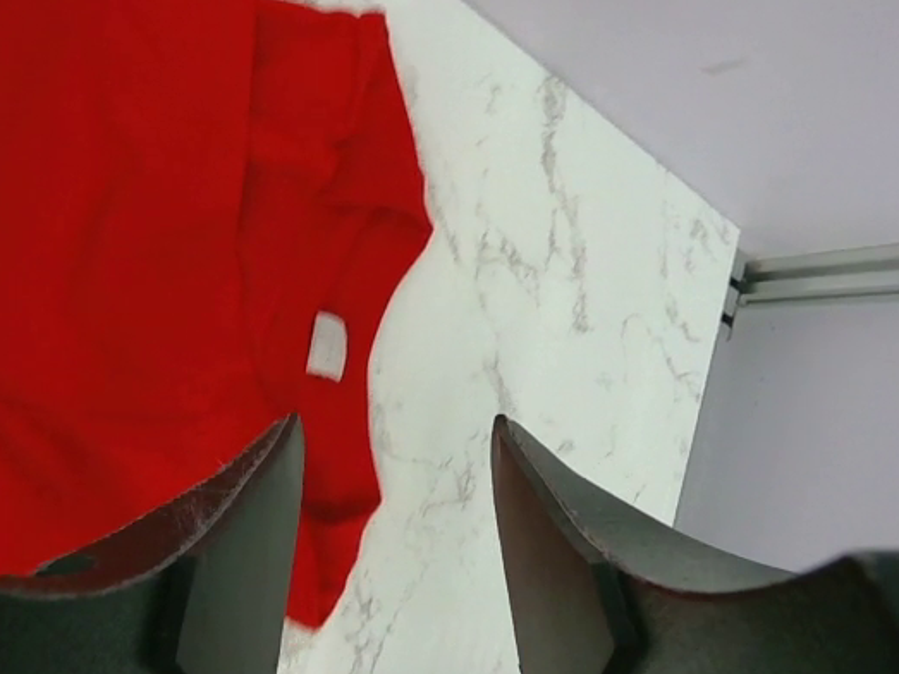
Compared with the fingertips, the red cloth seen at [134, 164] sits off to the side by 10.4 cm left.
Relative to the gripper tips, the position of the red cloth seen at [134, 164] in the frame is higher.
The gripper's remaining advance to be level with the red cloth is 14.5 cm.
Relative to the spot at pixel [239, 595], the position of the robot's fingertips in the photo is higher.
